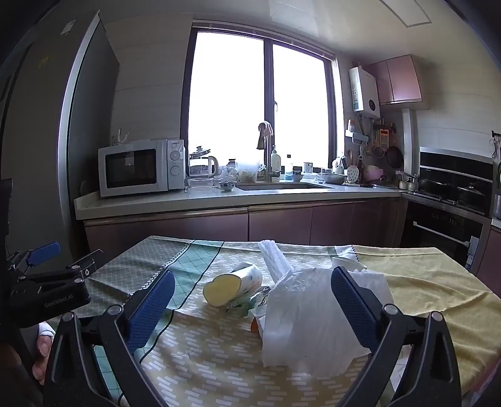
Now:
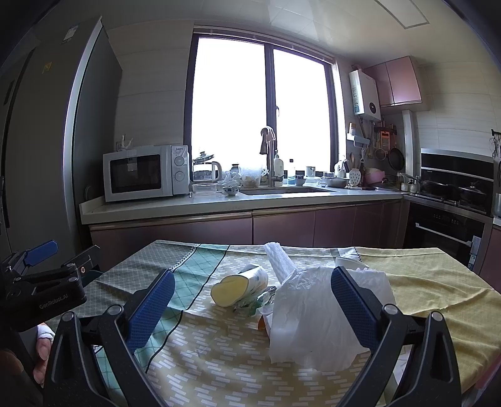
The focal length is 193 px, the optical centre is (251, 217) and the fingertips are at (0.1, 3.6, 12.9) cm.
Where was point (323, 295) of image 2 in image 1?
[319, 298]
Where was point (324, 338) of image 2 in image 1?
[319, 343]
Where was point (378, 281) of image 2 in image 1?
[376, 284]
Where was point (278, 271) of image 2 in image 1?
[273, 270]
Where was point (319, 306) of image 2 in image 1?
[314, 310]
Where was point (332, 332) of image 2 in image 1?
[328, 337]
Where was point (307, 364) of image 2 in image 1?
[301, 369]
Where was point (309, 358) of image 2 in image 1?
[303, 363]
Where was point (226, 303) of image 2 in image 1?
[219, 303]
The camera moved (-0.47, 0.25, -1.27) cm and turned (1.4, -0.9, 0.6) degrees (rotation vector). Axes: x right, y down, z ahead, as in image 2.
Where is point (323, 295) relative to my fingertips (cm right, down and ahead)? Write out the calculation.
Same point in image 1: (319, 298)
Lens distortion: too large to triangulate
Depth ~ 19.6 cm
Right of the camera ~ 8.1 cm
Down from the camera ~ 8.9 cm
Offset = (right, down, depth) - fingertips = (8.1, 8.9, 19.6) - (0.1, 3.6, 12.9) = (8.0, 5.3, 6.7) cm
Is that point where the fingertips would close? no
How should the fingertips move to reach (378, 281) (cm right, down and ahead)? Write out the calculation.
Same point in image 1: (376, 284)
Lens distortion: too large to triangulate
Depth ~ 19.1 cm
Right of the camera ~ 15.6 cm
Down from the camera ~ 8.0 cm
Offset = (right, down, depth) - fingertips = (15.6, 8.0, 19.1) - (0.1, 3.6, 12.9) = (15.5, 4.4, 6.2) cm
Is that point where the fingertips would close? no
